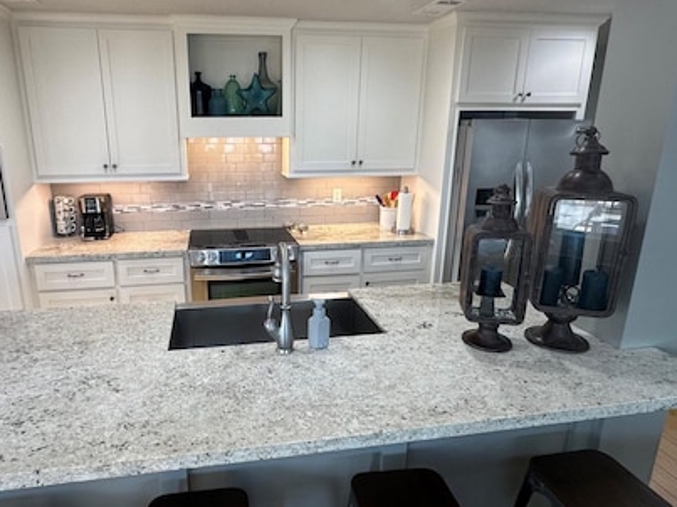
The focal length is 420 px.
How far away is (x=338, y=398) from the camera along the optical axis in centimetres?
115

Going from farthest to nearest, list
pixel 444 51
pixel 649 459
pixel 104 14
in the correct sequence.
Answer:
pixel 444 51, pixel 104 14, pixel 649 459

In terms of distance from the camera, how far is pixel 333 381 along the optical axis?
4.01ft

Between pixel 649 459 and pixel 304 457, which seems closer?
pixel 304 457

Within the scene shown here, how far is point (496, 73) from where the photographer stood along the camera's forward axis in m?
3.07

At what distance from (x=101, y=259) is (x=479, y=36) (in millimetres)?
2960

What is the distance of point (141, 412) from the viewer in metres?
1.01

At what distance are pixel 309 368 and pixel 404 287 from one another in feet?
2.80

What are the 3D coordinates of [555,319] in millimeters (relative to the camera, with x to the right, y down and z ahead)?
(700, 219, 1546)

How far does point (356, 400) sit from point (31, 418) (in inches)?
32.5

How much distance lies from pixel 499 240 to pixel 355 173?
2.07m

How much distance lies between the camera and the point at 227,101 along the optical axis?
3.00m

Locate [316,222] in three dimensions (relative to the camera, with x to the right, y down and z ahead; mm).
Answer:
(-222, -273, 3689)

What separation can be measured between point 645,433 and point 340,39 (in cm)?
279

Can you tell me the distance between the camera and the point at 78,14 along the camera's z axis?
2.47 m

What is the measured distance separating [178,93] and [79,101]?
67cm

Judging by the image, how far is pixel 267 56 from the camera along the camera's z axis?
3.06 meters

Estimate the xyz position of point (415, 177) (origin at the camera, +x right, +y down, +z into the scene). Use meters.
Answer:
(0.59, -0.63, 3.58)

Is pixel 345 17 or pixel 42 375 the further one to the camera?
pixel 345 17

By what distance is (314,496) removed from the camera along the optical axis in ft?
4.84

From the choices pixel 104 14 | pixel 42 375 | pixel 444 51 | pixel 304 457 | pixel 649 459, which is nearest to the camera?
pixel 42 375

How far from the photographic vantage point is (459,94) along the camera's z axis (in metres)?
3.05
